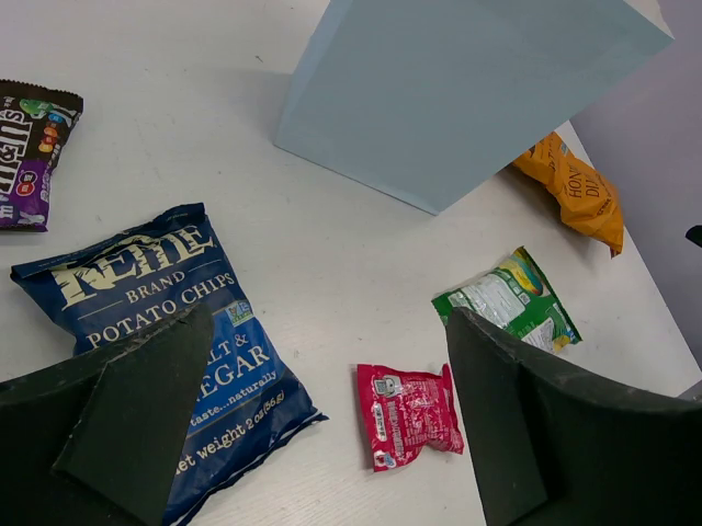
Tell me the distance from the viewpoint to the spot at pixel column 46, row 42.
Estimated at 36.8 centimeters.

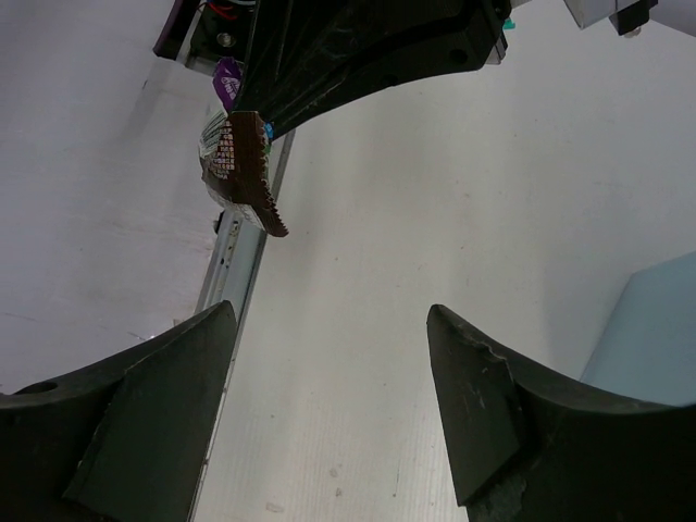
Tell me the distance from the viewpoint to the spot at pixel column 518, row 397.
Estimated at 7.4 centimeters.

